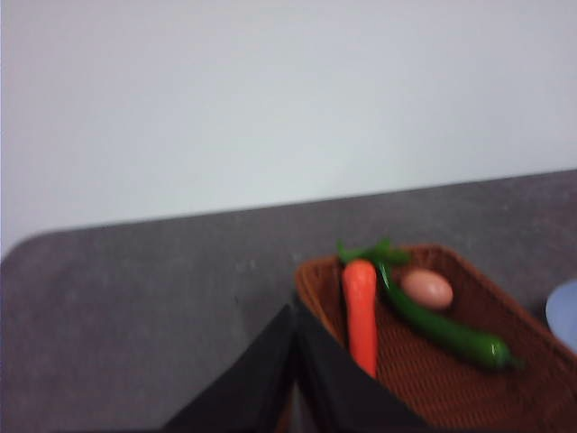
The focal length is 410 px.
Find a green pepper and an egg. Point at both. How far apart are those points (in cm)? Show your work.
Green pepper: pixel (483, 349), depth: about 37.2 cm
Egg: pixel (424, 286), depth: about 45.3 cm
Difference in the image plane: about 5.1 cm
Depth difference = 45.3 - 37.2 = 8.1 cm
Straight-line distance = sqrt(difference in the image plane^2 + depth difference^2) = sqrt(5.1^2 + 8.1^2) = 9.6 cm
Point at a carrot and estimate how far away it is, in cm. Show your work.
Pixel: (359, 275)
Opposite edges: (347, 318), (374, 318)
Span in the image = 374 - 347 = 27 px
Actual span: about 2.7 cm
Distance = focal length * actual span / span in the image = 410 * 2.7 / 27 = 41.0 cm
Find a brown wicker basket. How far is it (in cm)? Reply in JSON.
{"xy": [452, 392], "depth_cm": 36.7}
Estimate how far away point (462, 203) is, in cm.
76.2
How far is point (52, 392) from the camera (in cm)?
39.7
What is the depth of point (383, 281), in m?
0.459
